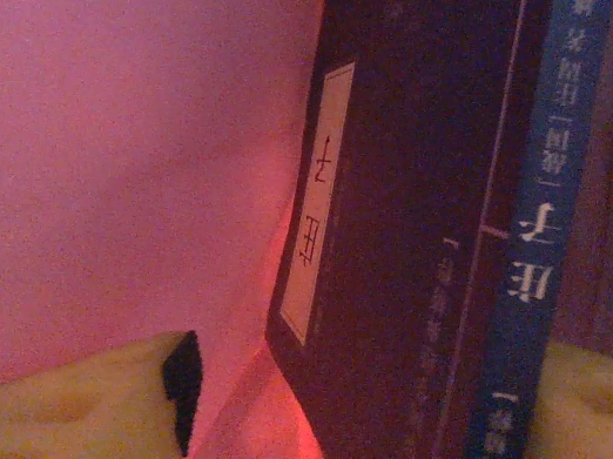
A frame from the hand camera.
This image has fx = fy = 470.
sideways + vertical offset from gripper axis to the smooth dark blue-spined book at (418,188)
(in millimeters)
Right: 16 mm and up: 32 mm.
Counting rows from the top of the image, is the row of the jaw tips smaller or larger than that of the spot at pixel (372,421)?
Smaller.
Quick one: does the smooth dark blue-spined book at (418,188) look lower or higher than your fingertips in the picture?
Higher.
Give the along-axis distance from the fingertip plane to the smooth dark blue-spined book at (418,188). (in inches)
0.4 in.
